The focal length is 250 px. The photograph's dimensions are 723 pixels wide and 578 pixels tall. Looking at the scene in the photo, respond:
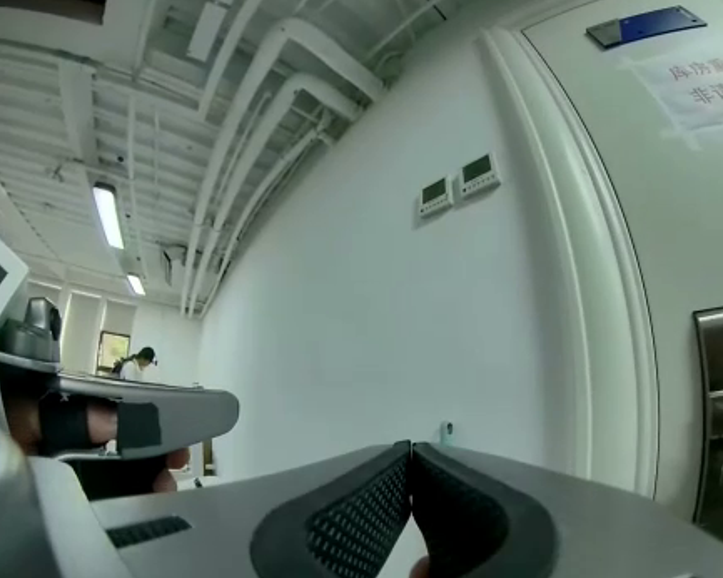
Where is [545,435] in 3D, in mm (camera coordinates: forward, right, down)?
(268, 260, 212)

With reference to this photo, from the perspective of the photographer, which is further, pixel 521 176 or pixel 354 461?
pixel 521 176

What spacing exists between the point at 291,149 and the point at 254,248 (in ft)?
3.221

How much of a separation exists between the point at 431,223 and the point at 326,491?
1.921 feet

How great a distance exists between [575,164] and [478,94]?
1.345 feet

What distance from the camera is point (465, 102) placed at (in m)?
0.603

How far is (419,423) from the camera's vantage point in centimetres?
45.0

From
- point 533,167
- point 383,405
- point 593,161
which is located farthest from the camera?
point 383,405

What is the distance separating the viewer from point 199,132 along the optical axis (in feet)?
5.417

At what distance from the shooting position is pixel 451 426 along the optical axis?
15.44 inches

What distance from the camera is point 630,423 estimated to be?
0.596 ft

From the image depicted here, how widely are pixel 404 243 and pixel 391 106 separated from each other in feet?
2.369

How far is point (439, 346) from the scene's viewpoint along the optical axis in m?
0.462

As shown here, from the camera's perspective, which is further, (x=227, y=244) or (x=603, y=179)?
(x=227, y=244)

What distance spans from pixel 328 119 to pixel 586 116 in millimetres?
1206

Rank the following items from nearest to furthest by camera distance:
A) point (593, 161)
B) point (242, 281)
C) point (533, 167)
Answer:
point (593, 161), point (533, 167), point (242, 281)

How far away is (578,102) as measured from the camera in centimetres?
34.4

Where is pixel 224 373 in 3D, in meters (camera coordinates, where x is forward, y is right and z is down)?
(2.094, -1.234, 0.716)

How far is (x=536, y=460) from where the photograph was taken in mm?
264

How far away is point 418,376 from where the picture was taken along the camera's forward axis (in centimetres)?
48.6

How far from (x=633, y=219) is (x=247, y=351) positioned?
180.0 centimetres

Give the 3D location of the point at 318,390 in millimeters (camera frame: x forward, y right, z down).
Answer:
(784, -147, 323)

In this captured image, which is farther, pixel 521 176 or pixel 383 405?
pixel 383 405
